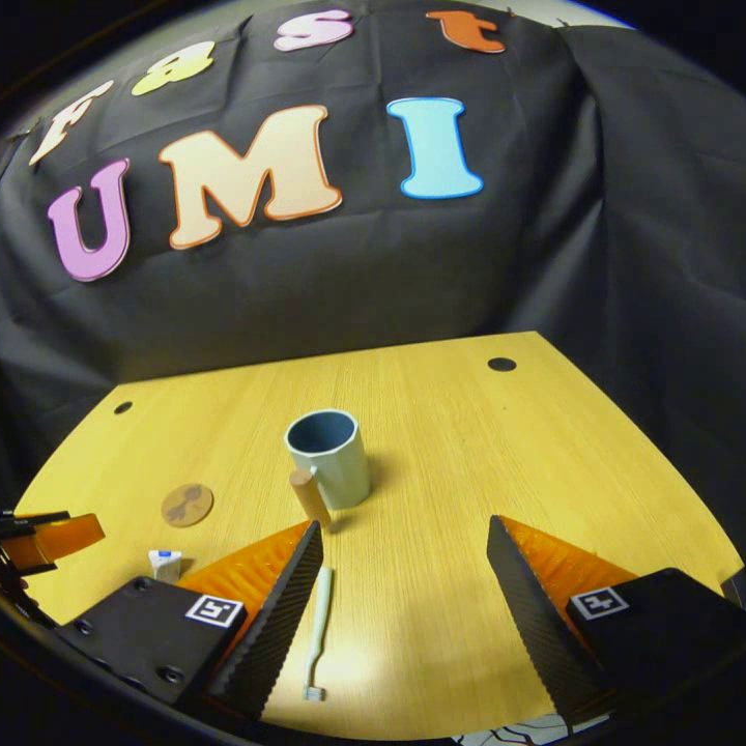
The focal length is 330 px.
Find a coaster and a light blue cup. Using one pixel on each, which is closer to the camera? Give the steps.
Coaster: at (187, 506), depth ≈ 34.1 cm
Light blue cup: at (324, 441), depth ≈ 38.0 cm
Comparison: 34.1 < 38.0
Answer: coaster
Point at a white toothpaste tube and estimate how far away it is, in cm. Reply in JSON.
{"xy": [164, 557], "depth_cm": 20.5}
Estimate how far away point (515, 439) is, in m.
0.42
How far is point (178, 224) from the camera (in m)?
0.52
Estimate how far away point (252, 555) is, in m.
0.10
